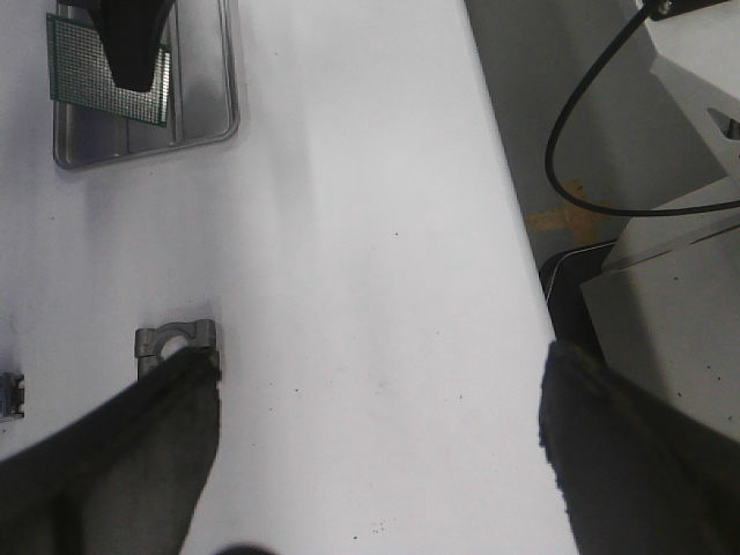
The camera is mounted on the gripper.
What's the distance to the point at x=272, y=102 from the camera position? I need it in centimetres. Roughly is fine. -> Around 43 centimetres.
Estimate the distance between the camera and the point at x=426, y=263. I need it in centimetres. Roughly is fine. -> It's roughly 37 centimetres from the lens.
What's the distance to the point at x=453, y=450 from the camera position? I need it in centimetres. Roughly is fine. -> It's 34 centimetres away.
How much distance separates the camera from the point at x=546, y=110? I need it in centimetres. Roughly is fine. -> I'd estimate 118 centimetres.
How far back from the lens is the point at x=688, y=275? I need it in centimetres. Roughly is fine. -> I'd say 67 centimetres.
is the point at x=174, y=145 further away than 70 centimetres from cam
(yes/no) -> no
